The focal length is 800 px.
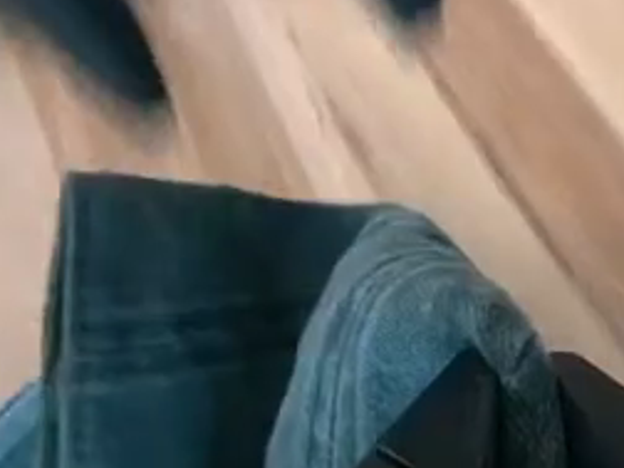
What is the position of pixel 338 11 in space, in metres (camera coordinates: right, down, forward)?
(0.012, -0.088, 0.324)

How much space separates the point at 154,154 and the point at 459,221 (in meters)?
0.12

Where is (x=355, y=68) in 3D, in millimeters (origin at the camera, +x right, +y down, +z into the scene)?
(17, -62, 307)

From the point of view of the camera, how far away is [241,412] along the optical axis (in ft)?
0.65

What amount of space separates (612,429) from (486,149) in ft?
0.66

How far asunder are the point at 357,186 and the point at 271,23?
0.09 m

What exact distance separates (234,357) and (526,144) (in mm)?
129

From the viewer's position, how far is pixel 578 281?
23.6 centimetres

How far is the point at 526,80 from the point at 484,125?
2.4cm

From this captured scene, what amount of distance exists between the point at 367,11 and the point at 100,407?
0.20m

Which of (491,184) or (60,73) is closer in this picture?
(491,184)

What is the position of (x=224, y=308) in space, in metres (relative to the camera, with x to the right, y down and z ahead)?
(-0.020, 0.018, 0.199)

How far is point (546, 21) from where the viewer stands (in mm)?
294

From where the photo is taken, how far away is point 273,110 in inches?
12.04

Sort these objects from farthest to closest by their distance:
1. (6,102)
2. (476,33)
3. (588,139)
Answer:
(6,102), (476,33), (588,139)

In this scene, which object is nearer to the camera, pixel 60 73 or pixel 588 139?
pixel 588 139

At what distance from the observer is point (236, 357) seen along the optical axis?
0.20 metres

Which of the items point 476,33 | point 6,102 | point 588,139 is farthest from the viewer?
point 6,102

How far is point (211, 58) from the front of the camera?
1.078 ft

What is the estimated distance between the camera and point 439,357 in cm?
10.7

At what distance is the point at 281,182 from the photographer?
287 mm

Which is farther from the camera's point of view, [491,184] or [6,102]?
[6,102]

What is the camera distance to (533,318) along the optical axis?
0.23 metres
